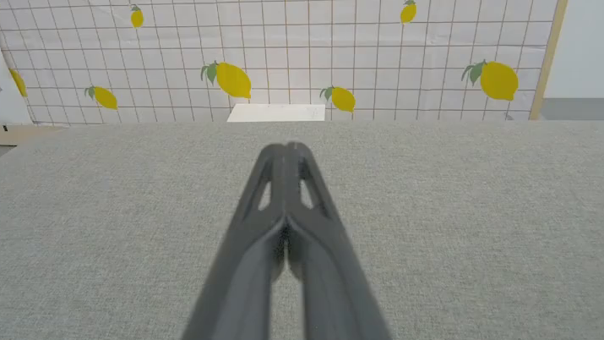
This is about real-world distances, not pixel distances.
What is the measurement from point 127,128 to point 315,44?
0.551 meters

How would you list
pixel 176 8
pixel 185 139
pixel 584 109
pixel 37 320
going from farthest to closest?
pixel 584 109, pixel 176 8, pixel 185 139, pixel 37 320

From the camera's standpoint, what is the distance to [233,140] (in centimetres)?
42.6

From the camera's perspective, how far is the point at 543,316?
24.1cm

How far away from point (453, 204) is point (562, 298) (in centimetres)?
9.2

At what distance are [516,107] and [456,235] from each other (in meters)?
0.790

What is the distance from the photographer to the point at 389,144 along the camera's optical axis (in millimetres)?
403

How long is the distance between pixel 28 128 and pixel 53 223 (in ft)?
3.183

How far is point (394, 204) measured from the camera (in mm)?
323

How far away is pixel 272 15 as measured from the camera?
2.882 ft

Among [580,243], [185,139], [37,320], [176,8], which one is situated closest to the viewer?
[37,320]

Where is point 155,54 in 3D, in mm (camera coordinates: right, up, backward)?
(-353, 276, -947)

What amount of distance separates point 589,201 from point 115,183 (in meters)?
0.384

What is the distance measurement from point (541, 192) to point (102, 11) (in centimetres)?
93.6

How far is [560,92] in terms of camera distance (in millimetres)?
1144

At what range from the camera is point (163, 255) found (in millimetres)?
288

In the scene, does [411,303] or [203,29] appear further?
[203,29]

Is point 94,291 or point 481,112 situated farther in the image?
point 481,112

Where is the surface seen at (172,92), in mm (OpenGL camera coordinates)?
(-325, 194, -1005)

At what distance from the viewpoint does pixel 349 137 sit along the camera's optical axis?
16.44 inches

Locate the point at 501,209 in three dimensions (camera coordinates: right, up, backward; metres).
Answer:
(0.143, -0.028, -0.314)

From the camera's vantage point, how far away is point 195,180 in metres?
0.364
